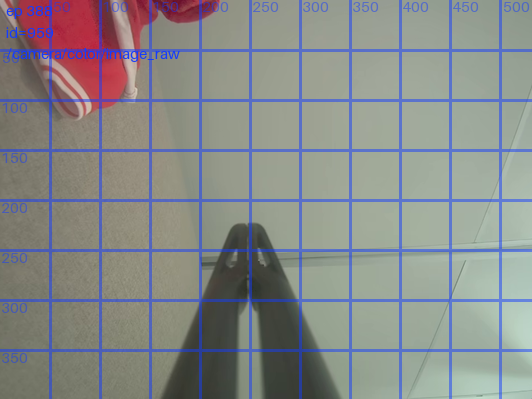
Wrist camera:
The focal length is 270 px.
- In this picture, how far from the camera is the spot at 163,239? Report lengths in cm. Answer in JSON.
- {"estimate_cm": 34.1}
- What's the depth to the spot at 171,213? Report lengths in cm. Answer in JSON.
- {"estimate_cm": 38.1}
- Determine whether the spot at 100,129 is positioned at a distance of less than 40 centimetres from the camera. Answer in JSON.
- {"estimate": true}
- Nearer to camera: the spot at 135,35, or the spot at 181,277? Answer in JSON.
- {"estimate": "spot at 135,35"}
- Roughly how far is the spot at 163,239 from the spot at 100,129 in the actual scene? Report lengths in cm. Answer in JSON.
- {"estimate_cm": 16.4}
